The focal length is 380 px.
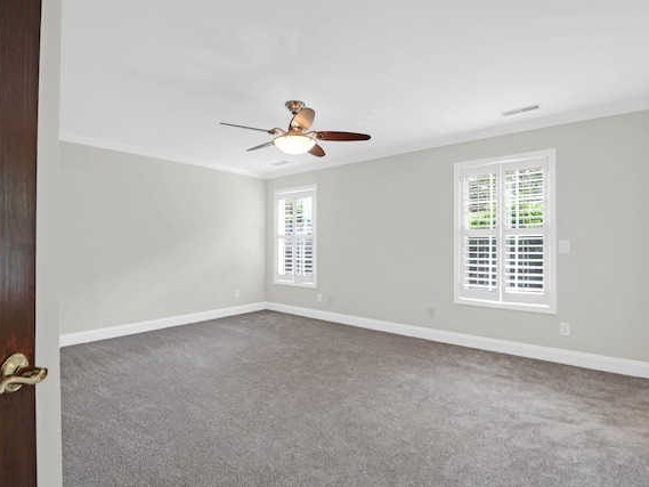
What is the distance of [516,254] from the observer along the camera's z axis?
13.8 feet

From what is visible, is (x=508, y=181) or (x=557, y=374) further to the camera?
(x=508, y=181)

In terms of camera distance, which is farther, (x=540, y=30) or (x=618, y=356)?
(x=618, y=356)

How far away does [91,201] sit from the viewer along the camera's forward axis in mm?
4588

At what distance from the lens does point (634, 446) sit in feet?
7.62

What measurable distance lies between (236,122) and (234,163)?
76.4 inches

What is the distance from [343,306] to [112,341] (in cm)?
313

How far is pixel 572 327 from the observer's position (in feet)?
12.7

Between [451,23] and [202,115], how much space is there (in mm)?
2514

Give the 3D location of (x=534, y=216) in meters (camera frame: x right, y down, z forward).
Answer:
(2.22, -0.29, 4.09)

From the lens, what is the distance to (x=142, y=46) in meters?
2.50

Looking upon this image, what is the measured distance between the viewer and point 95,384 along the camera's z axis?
10.4 feet

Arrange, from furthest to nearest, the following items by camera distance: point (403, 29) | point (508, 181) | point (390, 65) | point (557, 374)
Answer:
point (508, 181), point (557, 374), point (390, 65), point (403, 29)

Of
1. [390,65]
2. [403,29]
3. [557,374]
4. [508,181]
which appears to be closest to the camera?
[403,29]

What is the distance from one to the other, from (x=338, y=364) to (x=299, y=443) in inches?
60.6

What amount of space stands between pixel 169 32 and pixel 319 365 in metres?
3.05

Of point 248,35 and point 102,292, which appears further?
point 102,292

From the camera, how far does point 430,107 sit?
12.1 ft

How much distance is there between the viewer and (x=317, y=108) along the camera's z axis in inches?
145

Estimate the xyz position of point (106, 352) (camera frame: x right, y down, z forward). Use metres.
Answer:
(-2.40, 1.20, 4.08)

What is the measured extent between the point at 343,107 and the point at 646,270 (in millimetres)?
3151

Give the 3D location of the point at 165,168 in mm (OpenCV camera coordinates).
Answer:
(-2273, -1078, 5343)

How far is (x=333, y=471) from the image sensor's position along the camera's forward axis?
78.9 inches
